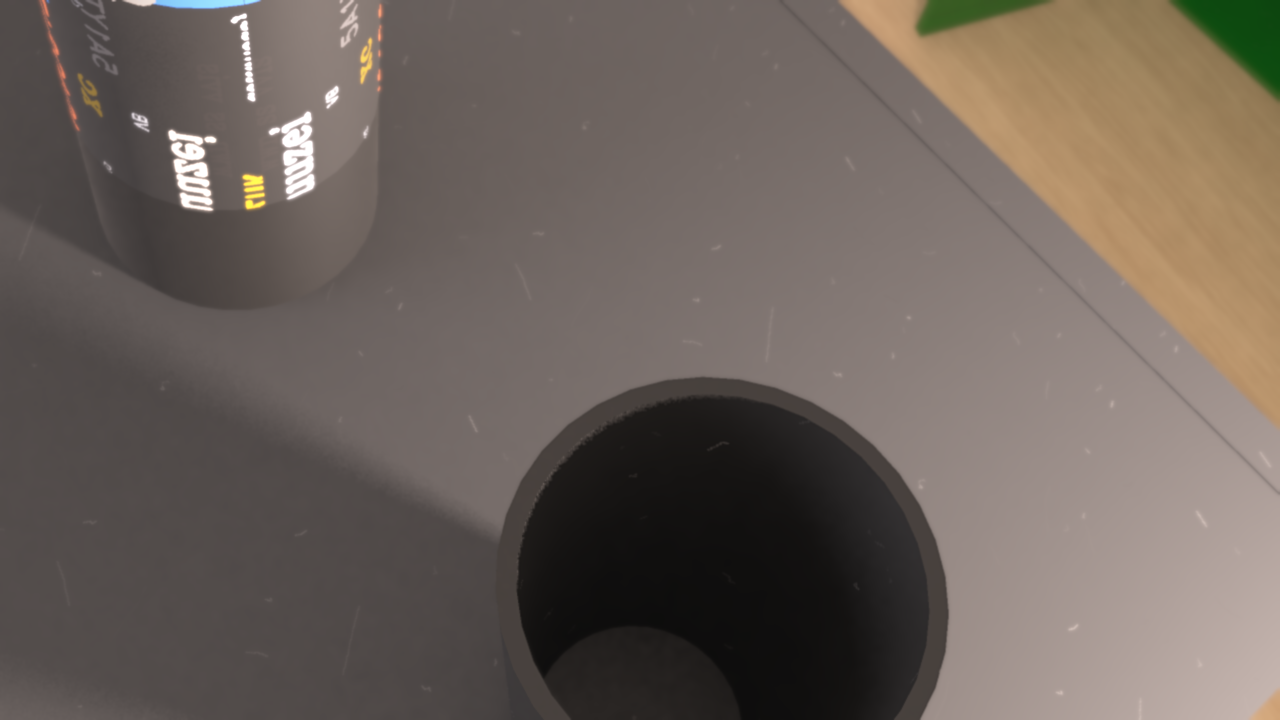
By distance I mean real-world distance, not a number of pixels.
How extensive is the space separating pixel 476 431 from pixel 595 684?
0.060m

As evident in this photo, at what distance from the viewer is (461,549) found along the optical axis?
324mm

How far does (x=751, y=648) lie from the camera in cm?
30.2

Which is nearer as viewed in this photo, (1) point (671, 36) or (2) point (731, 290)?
(2) point (731, 290)

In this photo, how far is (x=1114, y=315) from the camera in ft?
1.226

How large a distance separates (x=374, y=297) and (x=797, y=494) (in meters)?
0.123

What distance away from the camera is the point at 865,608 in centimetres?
25.9

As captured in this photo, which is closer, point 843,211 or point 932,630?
point 932,630

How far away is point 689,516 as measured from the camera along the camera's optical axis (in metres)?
0.280

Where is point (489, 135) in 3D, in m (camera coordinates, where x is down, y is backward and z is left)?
(-0.052, -0.370, 0.035)

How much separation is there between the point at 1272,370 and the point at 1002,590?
1443mm

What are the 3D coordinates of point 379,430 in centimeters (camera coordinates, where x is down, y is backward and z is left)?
(1.5, -33.3, 5.4)

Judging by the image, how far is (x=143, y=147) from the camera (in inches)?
11.39

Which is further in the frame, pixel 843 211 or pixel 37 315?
pixel 843 211

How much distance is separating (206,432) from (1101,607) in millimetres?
190

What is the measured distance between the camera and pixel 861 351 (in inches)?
14.14

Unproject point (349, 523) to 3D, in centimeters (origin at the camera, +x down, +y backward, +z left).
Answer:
(3.3, -32.3, 5.8)

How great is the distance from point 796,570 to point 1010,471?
93mm

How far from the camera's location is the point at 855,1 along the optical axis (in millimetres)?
1801

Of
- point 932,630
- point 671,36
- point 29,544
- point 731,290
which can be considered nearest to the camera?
point 932,630

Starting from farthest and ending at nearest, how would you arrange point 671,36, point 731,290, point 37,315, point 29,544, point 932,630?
point 671,36, point 731,290, point 37,315, point 29,544, point 932,630

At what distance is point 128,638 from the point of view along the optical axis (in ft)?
1.003

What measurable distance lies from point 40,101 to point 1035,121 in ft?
5.019
